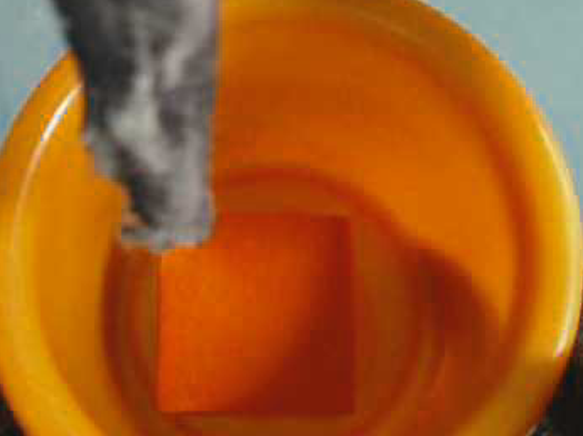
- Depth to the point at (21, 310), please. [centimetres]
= 9.6
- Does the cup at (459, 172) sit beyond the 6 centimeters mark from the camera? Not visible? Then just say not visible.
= yes
